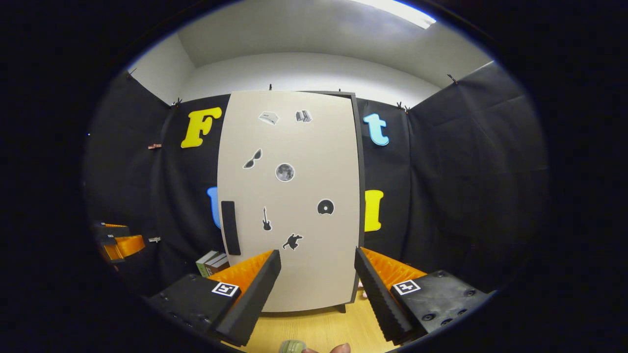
Kindly provide the distance between the spot at pixel <417, 152> and the spot at pixel <206, 148>.
[A] 1486 millimetres
[B] 2668 millimetres

[A] 1486 millimetres

How far is the spot at pixel <263, 221> from the spot at pixel <413, 139>?
[A] 1234 millimetres
[B] 2656 millimetres
[C] 573 millimetres
[D] 266 millimetres

[A] 1234 millimetres

Can you see whether the spot at pixel <206, 148> or the spot at pixel <405, 124> is farther from the camera?
[A] the spot at pixel <206, 148>
[B] the spot at pixel <405, 124>

[B] the spot at pixel <405, 124>

How much is the distance from the spot at pixel <409, 250> to the spot at pixel <405, 124>?
[A] 1165 millimetres
[B] 670 millimetres
[C] 2026 millimetres

[A] 1165 millimetres

Find the depth of the spot at pixel <409, 250>.
[A] 951 millimetres
[B] 274 millimetres
[C] 628 millimetres
[D] 415 millimetres

[A] 951 millimetres

Estimate the camera's range to the spot at pixel <263, 221>.
[A] 226 millimetres
[B] 86 millimetres
[C] 367 millimetres
[D] 139 millimetres

[C] 367 millimetres

